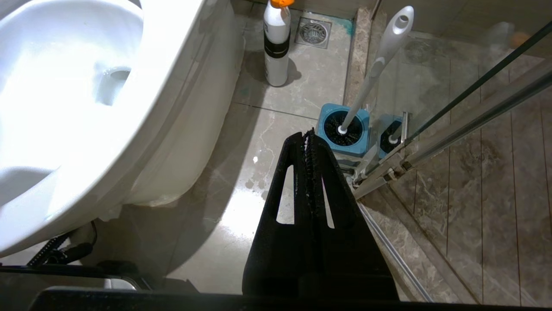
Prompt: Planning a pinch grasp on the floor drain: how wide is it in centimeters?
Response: 9.7 centimeters.

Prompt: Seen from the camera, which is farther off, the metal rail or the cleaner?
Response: The cleaner.

